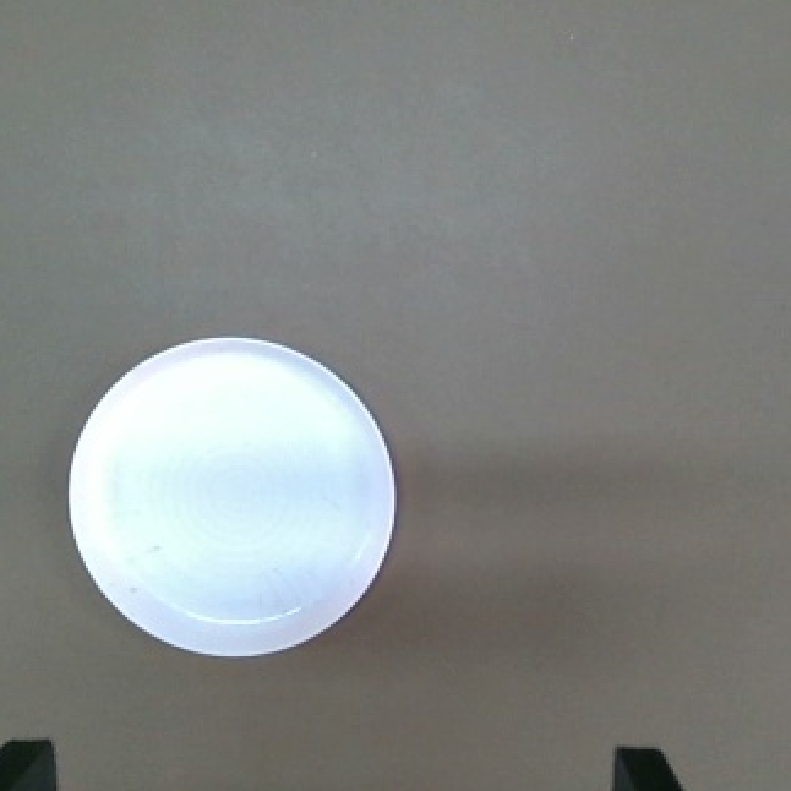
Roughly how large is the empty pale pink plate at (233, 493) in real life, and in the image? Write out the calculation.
True size ≈ 18.7 cm
Edges: (69, 498), (395, 498)
Size in pixels = 395 − 69 = 326 px
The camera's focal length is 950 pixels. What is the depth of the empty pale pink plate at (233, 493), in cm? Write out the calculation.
Depth = focal length × true size ÷ size in pixels = 950 × 18.7 ÷ 326 = 54.5 cm
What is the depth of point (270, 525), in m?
0.55
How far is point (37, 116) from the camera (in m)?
0.53
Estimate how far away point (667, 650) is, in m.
0.58
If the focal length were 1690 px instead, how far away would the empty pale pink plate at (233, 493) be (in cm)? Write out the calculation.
Depth = focal length × true size ÷ size in pixels = 1690 × 18.7 ÷ 326 = 96.9 cm
